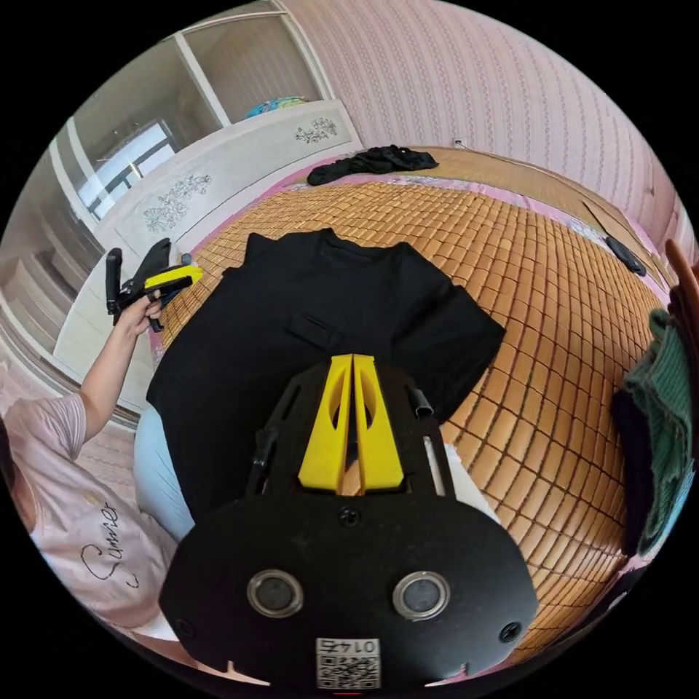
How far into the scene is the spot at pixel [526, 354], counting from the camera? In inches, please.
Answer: 9.2 in
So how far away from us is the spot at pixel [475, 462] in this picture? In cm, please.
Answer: 19.1 cm
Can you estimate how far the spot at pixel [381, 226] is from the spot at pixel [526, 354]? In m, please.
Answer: 0.464 m
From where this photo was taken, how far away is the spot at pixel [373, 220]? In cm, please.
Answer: 51.4 cm
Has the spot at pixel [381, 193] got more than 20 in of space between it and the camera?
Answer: yep
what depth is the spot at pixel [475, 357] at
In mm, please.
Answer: 249 mm
